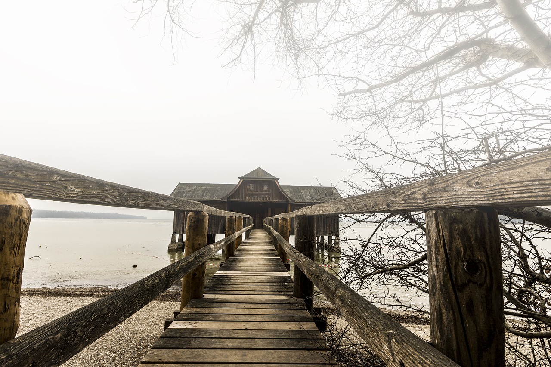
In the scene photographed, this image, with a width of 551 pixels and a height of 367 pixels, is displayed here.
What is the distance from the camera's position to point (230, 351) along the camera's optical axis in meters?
2.25

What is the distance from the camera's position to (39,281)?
11.8 metres

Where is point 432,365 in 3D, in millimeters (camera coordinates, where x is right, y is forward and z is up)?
(514, 818, -594)

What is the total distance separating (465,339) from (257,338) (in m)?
2.07

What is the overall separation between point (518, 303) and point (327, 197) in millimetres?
22459

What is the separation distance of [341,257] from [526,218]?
1.66m

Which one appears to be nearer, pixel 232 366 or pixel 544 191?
pixel 544 191

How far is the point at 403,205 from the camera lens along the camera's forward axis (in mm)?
1163

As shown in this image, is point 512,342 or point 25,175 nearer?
point 25,175

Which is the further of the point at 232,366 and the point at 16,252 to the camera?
the point at 232,366

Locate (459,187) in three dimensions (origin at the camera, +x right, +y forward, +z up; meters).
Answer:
(0.64, 0.87, -0.01)

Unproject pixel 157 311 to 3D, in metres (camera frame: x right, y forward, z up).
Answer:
(-3.48, 7.40, -3.79)

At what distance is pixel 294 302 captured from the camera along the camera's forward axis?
3523 mm

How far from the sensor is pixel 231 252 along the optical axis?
812 centimetres

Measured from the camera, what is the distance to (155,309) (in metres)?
7.67

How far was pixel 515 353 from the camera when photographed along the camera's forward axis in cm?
213

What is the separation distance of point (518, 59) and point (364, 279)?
4522 millimetres

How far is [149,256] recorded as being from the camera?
20547 mm

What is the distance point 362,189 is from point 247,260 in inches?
183

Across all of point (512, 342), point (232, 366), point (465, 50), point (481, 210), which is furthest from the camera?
point (512, 342)

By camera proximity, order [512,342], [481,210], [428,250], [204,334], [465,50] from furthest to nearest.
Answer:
[512,342] > [465,50] > [204,334] > [428,250] > [481,210]

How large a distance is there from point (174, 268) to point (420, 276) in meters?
2.57

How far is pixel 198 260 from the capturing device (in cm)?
269
